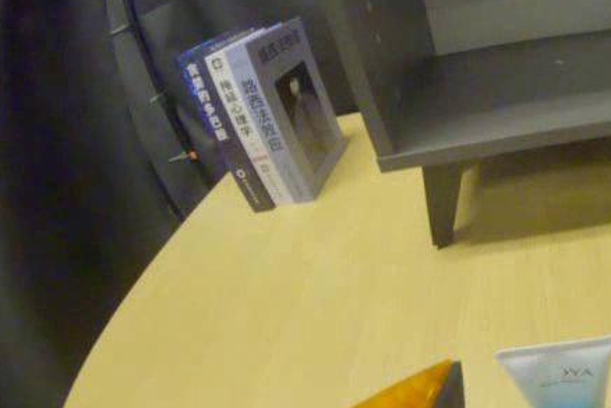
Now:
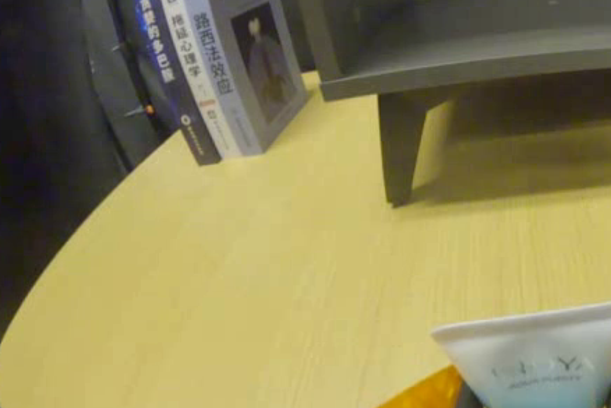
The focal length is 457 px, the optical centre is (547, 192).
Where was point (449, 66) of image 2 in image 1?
[482, 142]
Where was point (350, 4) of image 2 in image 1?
[390, 84]
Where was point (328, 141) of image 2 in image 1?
[373, 186]
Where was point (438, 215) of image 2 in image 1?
[477, 254]
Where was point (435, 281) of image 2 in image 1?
[481, 309]
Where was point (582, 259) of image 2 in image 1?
[596, 287]
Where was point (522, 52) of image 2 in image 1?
[538, 125]
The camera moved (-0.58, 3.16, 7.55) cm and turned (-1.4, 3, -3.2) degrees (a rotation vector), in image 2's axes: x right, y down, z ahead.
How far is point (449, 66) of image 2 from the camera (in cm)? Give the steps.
Same point in image 1: (482, 142)
Lens distortion: too large to triangulate
Depth by eye ~ 26.7 cm
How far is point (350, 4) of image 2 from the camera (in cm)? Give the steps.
Same point in image 1: (390, 84)
Lens distortion: too large to triangulate
Depth by eye ~ 28.2 cm
